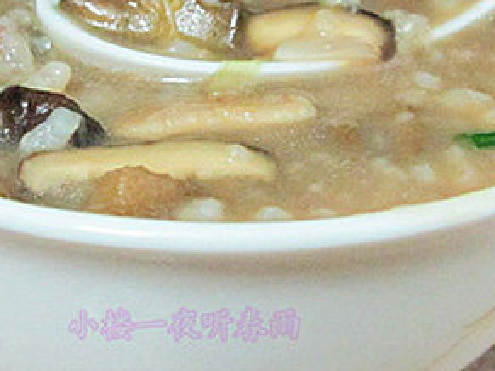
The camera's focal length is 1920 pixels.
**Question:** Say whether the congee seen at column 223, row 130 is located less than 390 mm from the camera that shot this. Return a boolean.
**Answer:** true

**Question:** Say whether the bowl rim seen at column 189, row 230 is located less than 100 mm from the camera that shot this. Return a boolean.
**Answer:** false

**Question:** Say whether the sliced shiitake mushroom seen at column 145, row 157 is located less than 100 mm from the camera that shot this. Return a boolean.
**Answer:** false

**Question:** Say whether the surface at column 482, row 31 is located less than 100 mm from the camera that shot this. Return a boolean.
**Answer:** false

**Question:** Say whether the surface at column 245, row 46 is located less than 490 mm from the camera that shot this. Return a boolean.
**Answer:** true

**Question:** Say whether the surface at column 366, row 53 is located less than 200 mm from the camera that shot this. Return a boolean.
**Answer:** false

